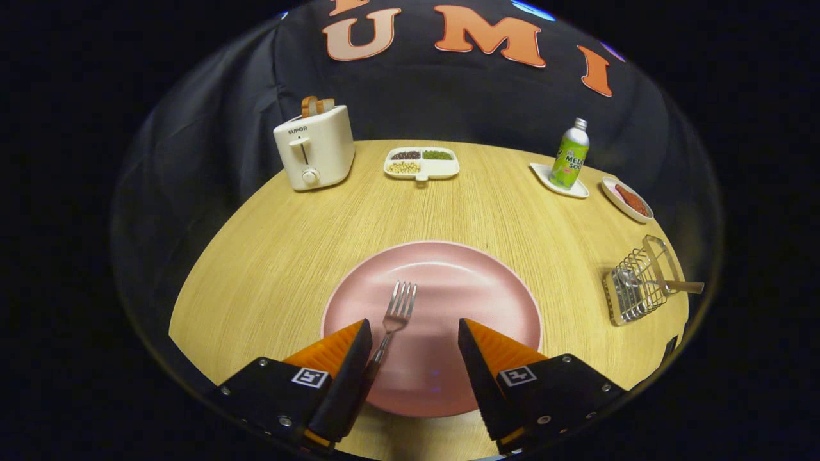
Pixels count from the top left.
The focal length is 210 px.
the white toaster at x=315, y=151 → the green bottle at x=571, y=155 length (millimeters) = 506
